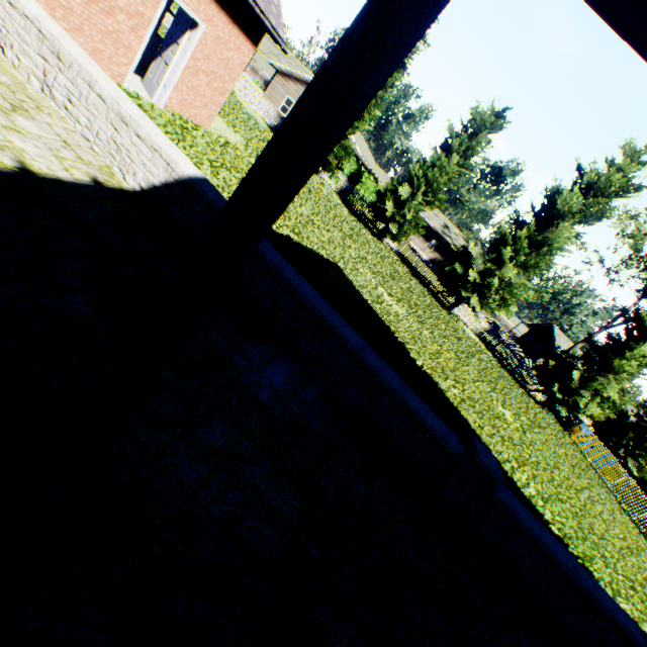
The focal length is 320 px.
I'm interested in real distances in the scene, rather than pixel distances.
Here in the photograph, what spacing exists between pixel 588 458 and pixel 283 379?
2607cm

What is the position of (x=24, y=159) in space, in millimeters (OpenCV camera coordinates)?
(-3165, -1741, 3428)

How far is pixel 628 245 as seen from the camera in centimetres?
3606

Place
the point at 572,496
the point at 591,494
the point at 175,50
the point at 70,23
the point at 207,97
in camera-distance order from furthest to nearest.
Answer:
the point at 591,494, the point at 572,496, the point at 207,97, the point at 175,50, the point at 70,23

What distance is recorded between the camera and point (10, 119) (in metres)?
3.71

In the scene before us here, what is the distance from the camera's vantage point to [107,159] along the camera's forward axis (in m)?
4.52

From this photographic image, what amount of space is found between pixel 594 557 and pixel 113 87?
13.5 m

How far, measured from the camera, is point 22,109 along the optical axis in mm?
4008

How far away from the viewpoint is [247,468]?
274 cm

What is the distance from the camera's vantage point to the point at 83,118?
14.7ft

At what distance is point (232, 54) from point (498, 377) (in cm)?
1838

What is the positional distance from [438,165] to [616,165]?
10.0m

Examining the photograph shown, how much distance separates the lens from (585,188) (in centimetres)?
1909

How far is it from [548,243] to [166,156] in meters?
22.3

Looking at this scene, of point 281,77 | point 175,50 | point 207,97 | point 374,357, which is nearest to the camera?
point 374,357

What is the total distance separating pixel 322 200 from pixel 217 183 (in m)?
10.7

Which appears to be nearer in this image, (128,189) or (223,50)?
(128,189)

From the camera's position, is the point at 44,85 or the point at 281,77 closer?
the point at 44,85

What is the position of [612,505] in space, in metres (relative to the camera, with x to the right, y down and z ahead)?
(13.25, 8.38, 14.85)

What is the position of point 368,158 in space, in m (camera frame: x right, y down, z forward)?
(5.33, -19.59, 38.34)

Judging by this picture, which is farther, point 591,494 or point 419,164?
point 419,164

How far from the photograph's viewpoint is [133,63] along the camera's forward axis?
723cm

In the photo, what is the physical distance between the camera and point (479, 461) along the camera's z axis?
400cm
